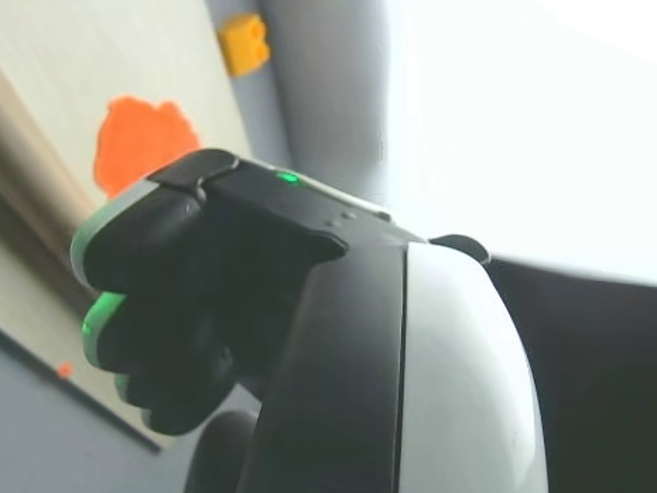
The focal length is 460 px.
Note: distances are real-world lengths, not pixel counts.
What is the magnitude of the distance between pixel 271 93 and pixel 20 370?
0.29 m

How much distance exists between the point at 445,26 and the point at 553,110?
0.410 feet

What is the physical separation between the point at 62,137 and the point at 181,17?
114 millimetres

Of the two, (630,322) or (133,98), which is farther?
(630,322)

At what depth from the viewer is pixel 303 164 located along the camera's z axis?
510mm

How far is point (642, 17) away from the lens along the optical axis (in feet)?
1.16

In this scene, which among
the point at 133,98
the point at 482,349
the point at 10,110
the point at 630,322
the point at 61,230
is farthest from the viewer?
the point at 630,322

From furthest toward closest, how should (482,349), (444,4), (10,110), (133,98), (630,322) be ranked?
(630,322) > (444,4) > (133,98) > (10,110) > (482,349)

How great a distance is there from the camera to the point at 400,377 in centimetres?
6.0

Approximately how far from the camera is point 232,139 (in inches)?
13.49

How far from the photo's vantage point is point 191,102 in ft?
0.95

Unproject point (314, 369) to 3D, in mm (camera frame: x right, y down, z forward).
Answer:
(-2, 17, 62)

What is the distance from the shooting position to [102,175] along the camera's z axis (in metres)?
0.23

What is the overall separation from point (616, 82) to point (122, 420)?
0.46m

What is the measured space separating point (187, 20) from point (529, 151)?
332mm

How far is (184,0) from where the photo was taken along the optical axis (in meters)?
0.27

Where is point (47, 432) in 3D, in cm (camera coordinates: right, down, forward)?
(-14.2, 9.3, 21.7)

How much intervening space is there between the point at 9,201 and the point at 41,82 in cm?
5.4

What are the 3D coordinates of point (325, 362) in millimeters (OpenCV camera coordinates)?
(0, 16, 63)

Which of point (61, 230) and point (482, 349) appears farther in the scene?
point (61, 230)

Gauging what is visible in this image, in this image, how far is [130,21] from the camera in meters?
0.23

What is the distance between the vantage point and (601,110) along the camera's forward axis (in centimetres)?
41.1

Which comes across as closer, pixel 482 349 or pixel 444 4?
pixel 482 349
